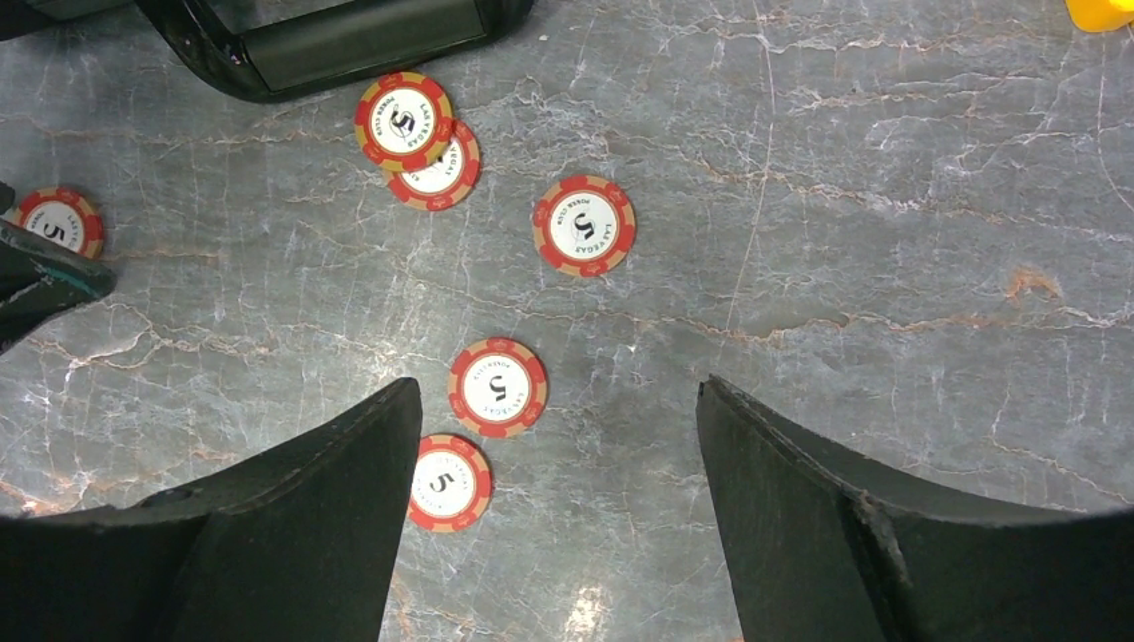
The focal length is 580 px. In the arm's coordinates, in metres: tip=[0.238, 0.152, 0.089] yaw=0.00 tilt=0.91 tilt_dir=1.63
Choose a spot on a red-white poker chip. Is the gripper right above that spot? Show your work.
Red-white poker chip: at (585, 226)
Spot straight below the gripper: (575, 368)
Gap right in the image ≈ 0.004 m
Gap up in the image ≈ 0.056 m
Image right, in the arm's axes = (cos(yaw), sin(yaw)) = (cos(0.00), sin(0.00)) = (1.000, 0.000)
Image up, in the arm's axes = (-sin(yaw), cos(yaw)) = (0.000, 1.000)
Move = gap right * image right + gap up * image up = 0.004 * (1.000, 0.000) + 0.056 * (0.000, 1.000) = (0.004, 0.056) m
Target = tip + move = (0.238, 0.152) + (0.004, 0.056) = (0.242, 0.208) m
Length of the move = sqrt(0.004^2 + 0.056^2) = 0.056 m
Lined up (within 0.02 m)? 0.056 >= 0.02, so no
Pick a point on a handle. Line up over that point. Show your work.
Handle: at (364, 39)
Spot straight below the gripper: (575, 368)
Gap right in the image ≈ -0.078 m
Gap up in the image ≈ 0.124 m
Image right, in the arm's axes = (cos(yaw), sin(yaw)) = (cos(0.00), sin(0.00)) = (1.000, 0.000)
Image up, in the arm's axes = (-sin(yaw), cos(yaw)) = (0.000, 1.000)
Move = gap right * image right + gap up * image up = -0.078 * (1.000, 0.000) + 0.124 * (0.000, 1.000) = (-0.078, 0.124) m
Target = tip + move = (0.238, 0.152) + (-0.078, 0.124) = (0.160, 0.276) m
Length of the move = sqrt((-0.078)^2 + 0.124^2) = 0.146 m
Lined up before moving (within 0.02 m)? 0.146 >= 0.02, so no
